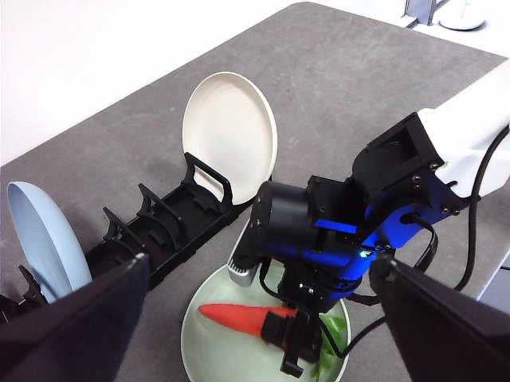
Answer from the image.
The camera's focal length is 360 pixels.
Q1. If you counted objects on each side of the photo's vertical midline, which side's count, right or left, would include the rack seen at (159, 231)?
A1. left

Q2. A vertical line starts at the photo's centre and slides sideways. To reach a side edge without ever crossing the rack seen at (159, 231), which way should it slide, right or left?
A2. right

